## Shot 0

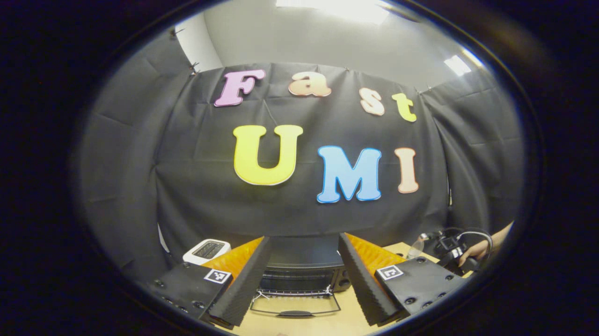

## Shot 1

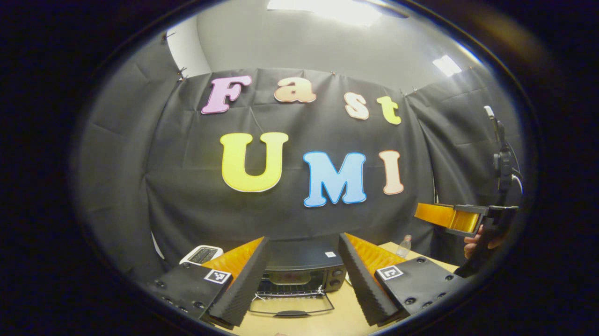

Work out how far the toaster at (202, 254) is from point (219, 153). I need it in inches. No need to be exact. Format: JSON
{"answer_in": 22}
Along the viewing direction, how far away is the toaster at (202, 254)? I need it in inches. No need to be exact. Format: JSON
{"answer_in": 16}
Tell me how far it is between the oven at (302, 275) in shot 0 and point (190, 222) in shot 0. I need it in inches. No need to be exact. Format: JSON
{"answer_in": 26}
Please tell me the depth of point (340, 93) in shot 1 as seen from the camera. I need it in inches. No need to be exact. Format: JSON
{"answer_in": 33}
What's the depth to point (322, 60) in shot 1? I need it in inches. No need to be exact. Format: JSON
{"answer_in": 49}
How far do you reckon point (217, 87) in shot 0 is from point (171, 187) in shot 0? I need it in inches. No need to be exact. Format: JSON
{"answer_in": 30}
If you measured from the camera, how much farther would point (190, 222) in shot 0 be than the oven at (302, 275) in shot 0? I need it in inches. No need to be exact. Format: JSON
{"answer_in": 7}
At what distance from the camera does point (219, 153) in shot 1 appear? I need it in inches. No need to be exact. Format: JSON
{"answer_in": 27}
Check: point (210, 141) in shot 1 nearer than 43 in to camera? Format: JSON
{"answer": true}
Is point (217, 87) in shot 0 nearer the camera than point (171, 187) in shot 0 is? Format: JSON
{"answer": false}
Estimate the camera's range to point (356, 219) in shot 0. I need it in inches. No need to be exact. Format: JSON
{"answer_in": 27}
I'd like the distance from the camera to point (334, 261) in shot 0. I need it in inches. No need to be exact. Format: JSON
{"answer_in": 14}
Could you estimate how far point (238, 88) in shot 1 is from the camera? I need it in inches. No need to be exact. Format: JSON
{"answer_in": 30}
